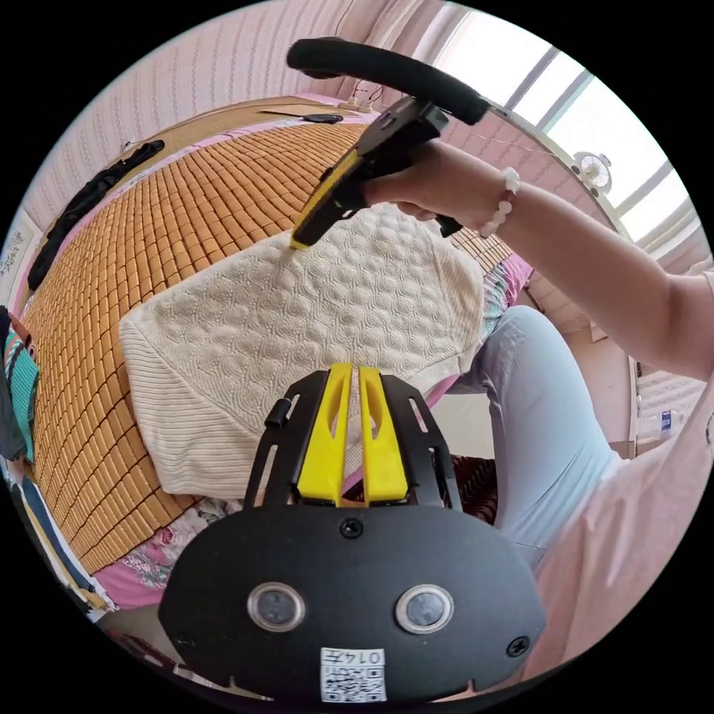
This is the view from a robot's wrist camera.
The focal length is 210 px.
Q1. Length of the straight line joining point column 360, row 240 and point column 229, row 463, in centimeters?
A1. 28 cm.

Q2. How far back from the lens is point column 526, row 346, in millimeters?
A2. 291 mm.

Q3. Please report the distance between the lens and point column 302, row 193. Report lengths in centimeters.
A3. 30 cm.

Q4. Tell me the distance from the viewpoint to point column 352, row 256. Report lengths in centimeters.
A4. 22 cm.

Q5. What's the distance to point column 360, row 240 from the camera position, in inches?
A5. 9 in.

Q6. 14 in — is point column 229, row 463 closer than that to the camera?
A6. Yes.

